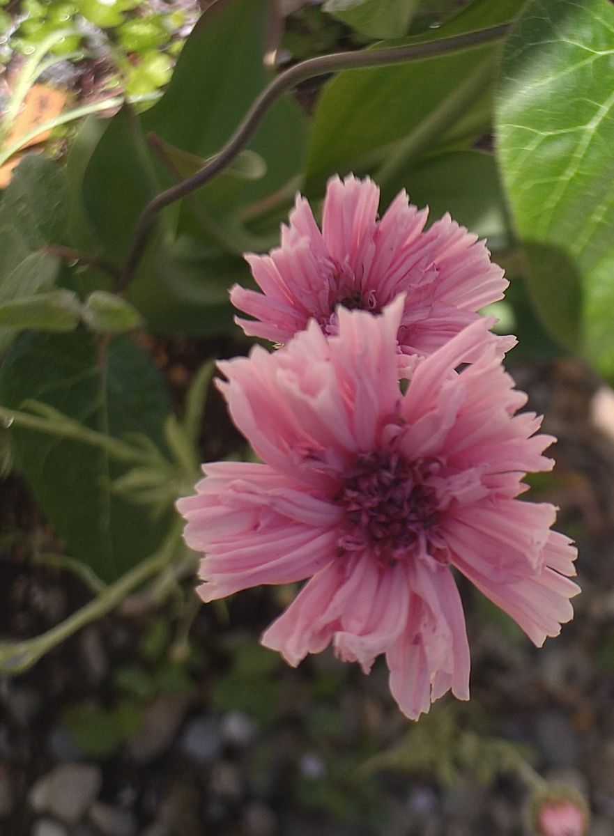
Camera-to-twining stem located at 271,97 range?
~15.3 centimetres
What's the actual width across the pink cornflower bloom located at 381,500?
~4.6 centimetres
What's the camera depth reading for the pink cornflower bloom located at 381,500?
~13.1 centimetres
